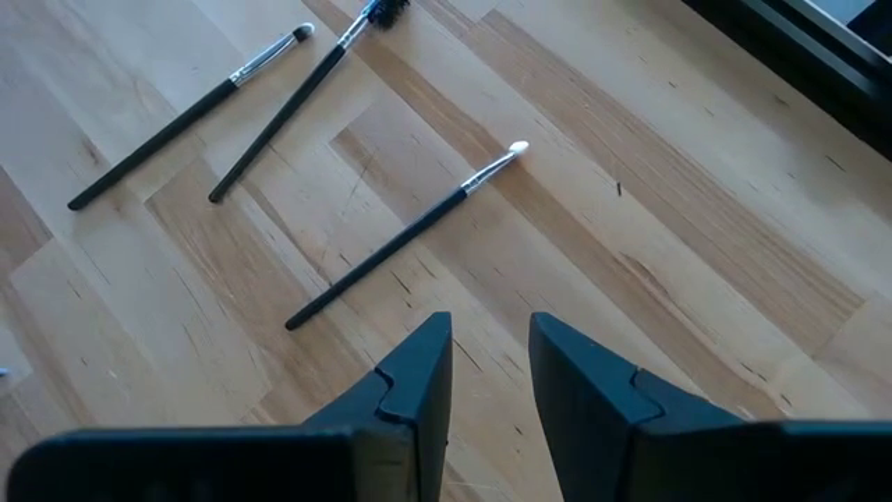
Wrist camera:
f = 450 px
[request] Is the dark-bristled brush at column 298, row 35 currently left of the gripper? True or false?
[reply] True
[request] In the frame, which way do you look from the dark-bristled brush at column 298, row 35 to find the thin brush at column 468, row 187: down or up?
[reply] Down
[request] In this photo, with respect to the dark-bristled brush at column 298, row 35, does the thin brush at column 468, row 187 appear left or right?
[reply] Right
